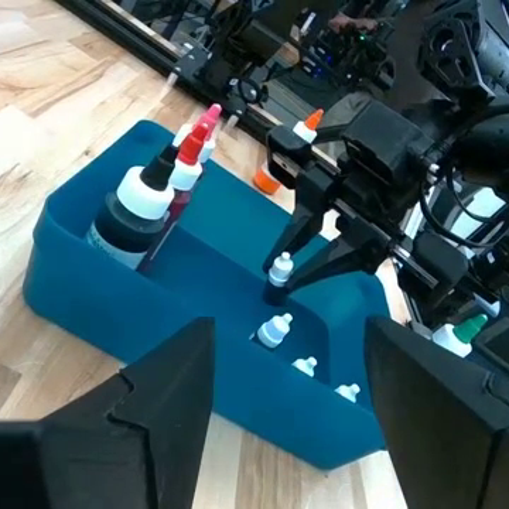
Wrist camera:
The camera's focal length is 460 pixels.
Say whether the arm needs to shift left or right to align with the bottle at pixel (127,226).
Left
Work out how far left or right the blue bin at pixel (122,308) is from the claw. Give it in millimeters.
Left 81 millimeters
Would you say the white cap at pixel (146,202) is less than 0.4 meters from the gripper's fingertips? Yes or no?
Yes
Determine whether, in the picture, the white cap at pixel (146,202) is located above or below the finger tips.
Above
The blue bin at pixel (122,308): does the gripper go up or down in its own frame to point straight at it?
Down
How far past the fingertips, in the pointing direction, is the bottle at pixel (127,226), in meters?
About 0.134 meters
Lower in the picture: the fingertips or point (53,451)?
Point (53,451)
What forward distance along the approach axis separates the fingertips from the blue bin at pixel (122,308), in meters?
About 0.127 meters
